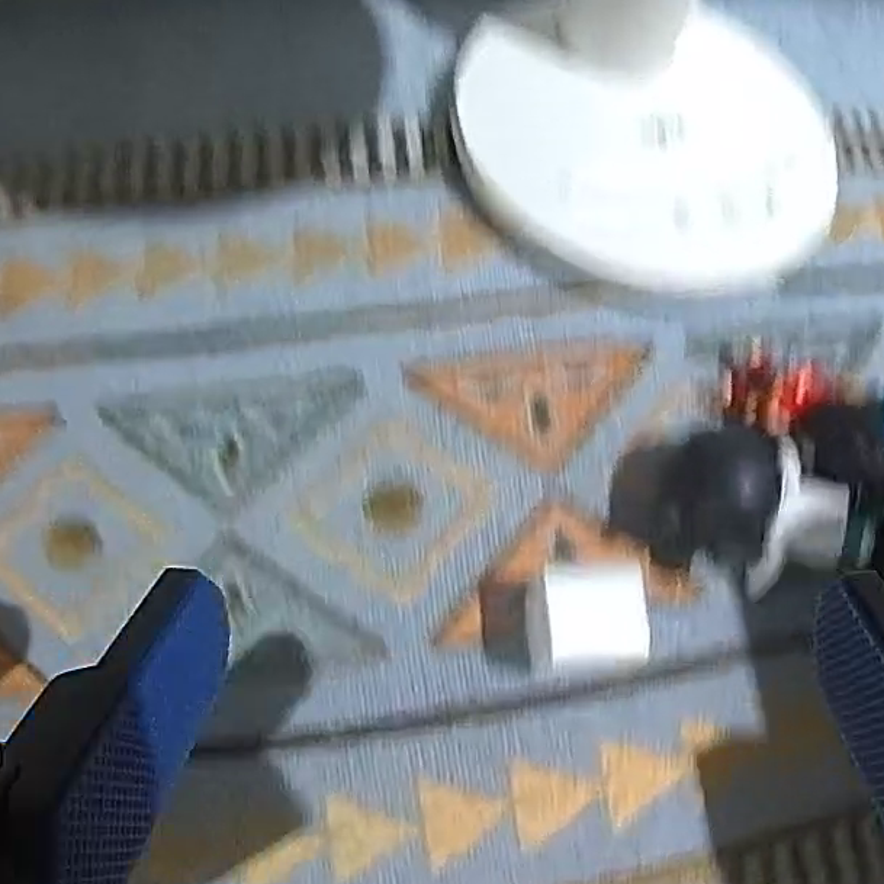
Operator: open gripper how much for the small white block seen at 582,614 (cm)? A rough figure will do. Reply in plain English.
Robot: The breadth of the small white block seen at 582,614 is about 3cm.
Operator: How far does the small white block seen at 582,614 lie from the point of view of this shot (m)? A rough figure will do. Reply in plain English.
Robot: From the viewpoint of this photo, the small white block seen at 582,614 is 0.23m away.
